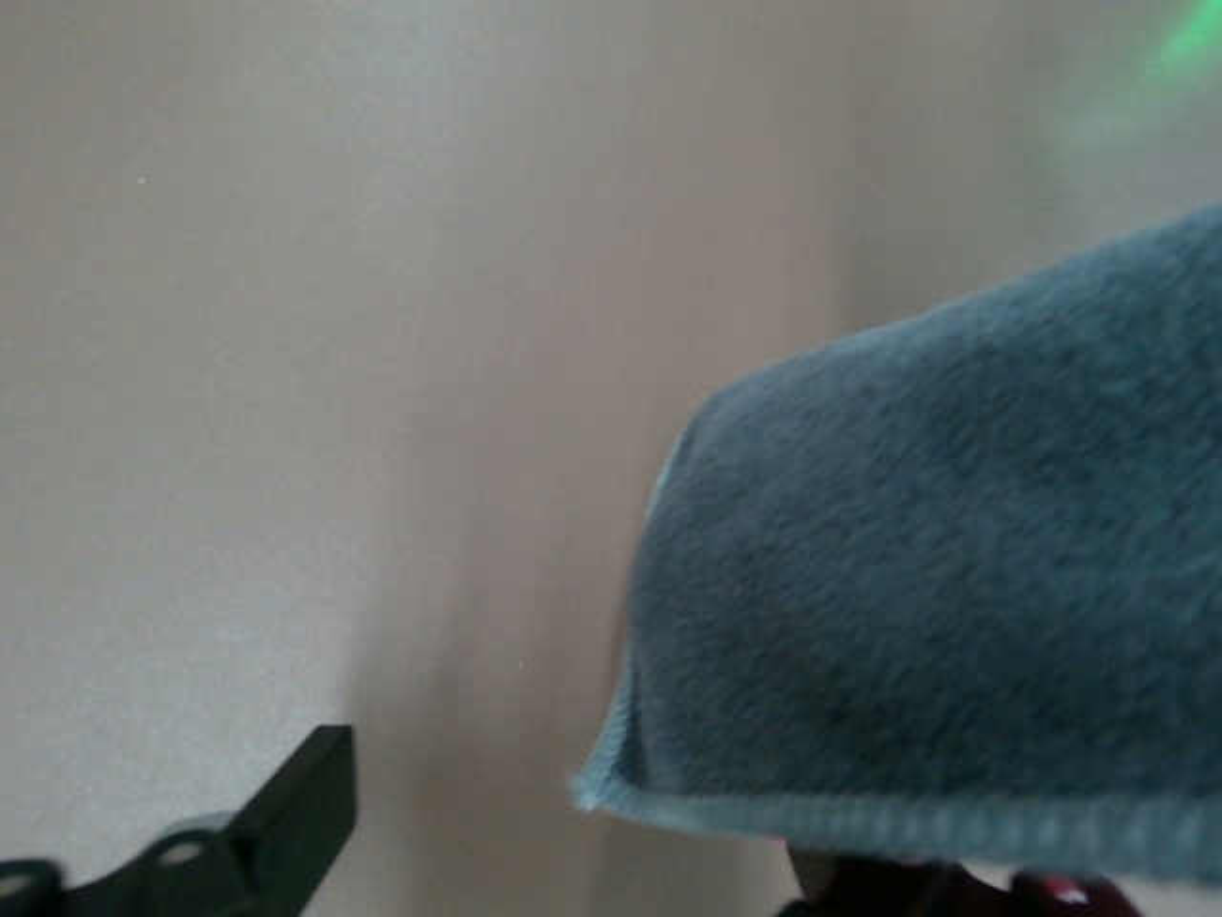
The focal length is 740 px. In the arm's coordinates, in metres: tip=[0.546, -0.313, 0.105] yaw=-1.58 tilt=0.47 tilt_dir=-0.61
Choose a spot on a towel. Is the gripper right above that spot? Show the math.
Towel: at (927, 591)
Going straight down, the gripper lands at: (507, 725)
Gap right in the image ~ 0.044 m
Gap up in the image ~ 0.027 m
Image right, in the arm's axes = (cos(yaw), sin(yaw)) = (cos(-1.58), sin(-1.58)) = (-0.009, -1.000)
Image up, in the arm's axes = (-sin(yaw), cos(yaw)) = (1.000, -0.009)
Move = gap right * image right + gap up * image up = 0.044 * (-0.009, -1.000) + 0.027 * (1.000, -0.009) = (0.027, -0.044) m
New position = tip + move = (0.546, -0.313) + (0.027, -0.044) = (0.573, -0.357) m
Length of the move = sqrt(0.027**2 + (-0.044)**2) = 0.052 m
Lined up (within 0.02 m)? 0.052 >= 0.02, so no
